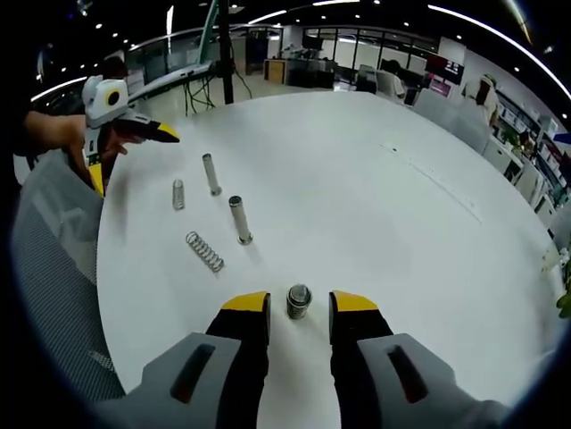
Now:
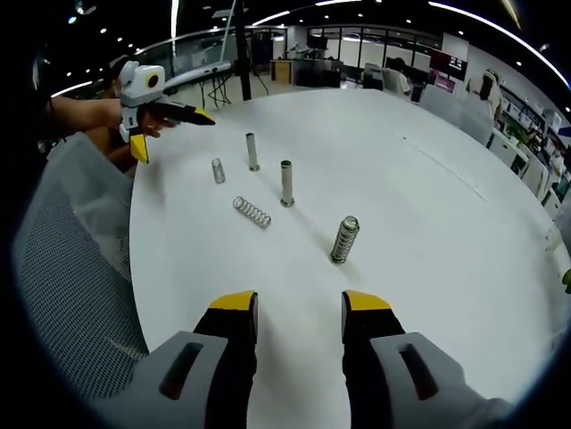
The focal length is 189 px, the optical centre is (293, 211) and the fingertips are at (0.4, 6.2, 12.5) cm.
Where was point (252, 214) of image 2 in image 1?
[205, 253]
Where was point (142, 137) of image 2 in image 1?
[99, 166]
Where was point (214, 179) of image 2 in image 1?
[173, 204]
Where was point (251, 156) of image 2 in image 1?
[210, 180]
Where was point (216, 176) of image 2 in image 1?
[174, 201]
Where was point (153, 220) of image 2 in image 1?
[116, 247]
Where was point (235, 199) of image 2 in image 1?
[189, 234]
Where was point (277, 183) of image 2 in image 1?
[231, 220]
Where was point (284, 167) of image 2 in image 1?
[233, 206]
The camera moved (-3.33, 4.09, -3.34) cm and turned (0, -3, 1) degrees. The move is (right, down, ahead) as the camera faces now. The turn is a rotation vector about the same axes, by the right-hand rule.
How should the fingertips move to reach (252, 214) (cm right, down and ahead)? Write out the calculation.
In image 1: (205, 253)
Lens distortion: too large to triangulate
Estimated depth ~ 21.3 cm
Right of the camera = (x - centre x) * depth / focal length = (252 - 293) * 21.3 / 189 = -4.6 cm
Down from the camera = (y - centre y) * depth / focal length = (214 - 211) * 21.3 / 189 = 0.3 cm
From the fingertips = (right, down, depth) - fingertips = (-4.6, 0.3, 21.3) - (0.4, 6.2, 12.5) = (-5.0, -5.9, 8.8) cm
Would closing now pinch that exact spot? no
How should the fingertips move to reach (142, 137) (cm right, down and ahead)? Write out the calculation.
In image 1: (99, 166)
Lens distortion: too large to triangulate
Estimated depth ~ 17.6 cm
Right of the camera ~ -20.0 cm
Down from the camera ~ -9.9 cm
From the fingertips = (right, down, depth) - fingertips = (-20.0, -9.9, 17.6) - (0.4, 6.2, 12.5) = (-20.4, -16.1, 5.1) cm
Would closing now pinch that exact spot? no
